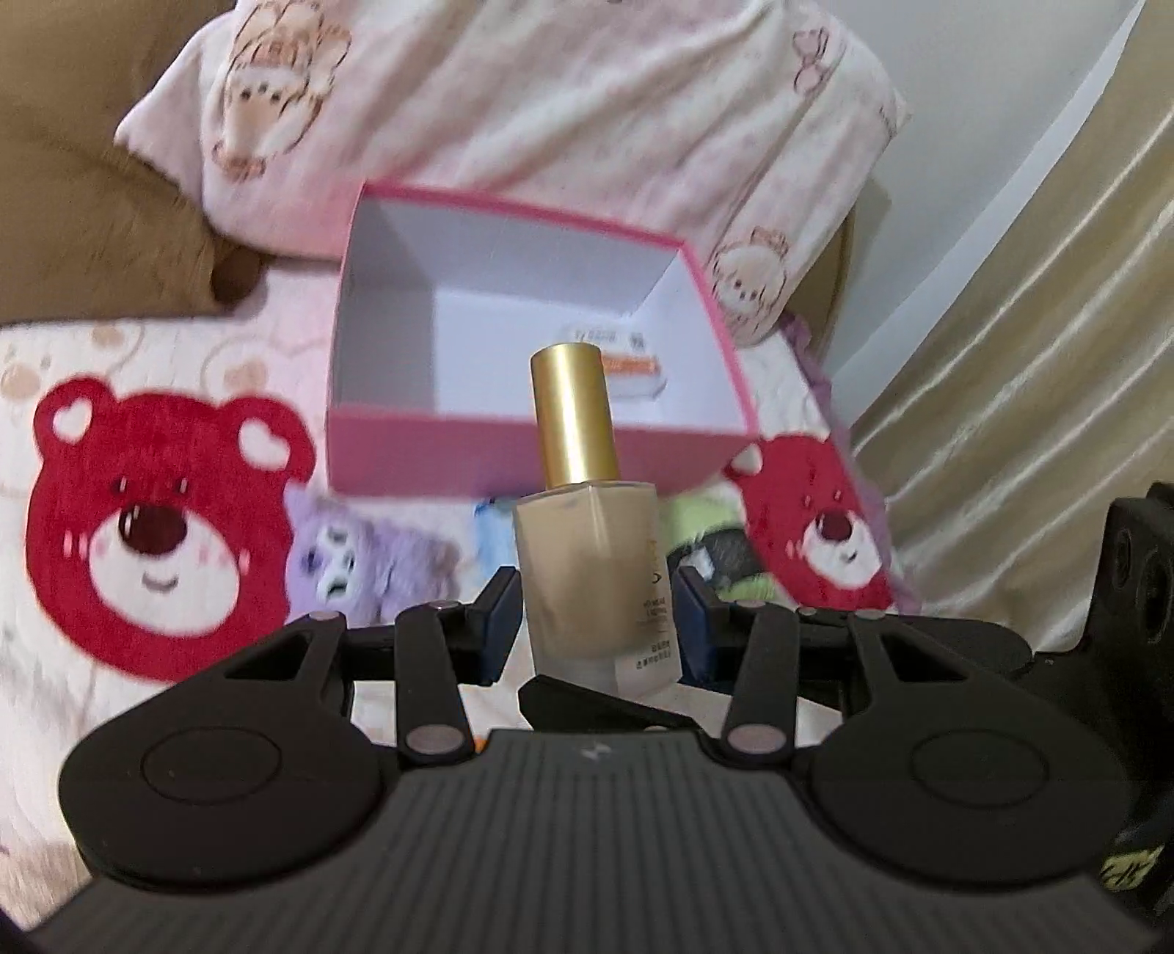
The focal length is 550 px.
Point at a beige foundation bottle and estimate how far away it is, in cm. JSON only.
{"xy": [596, 580], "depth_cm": 13.7}
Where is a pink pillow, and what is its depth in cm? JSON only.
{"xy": [528, 111], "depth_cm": 36.9}
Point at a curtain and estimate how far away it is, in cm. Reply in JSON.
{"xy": [1027, 368], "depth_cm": 64.9}
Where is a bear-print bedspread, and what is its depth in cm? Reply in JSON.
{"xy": [154, 514], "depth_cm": 28.0}
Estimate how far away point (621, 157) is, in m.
0.425
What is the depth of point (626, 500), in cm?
14.4
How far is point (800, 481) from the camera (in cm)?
54.0
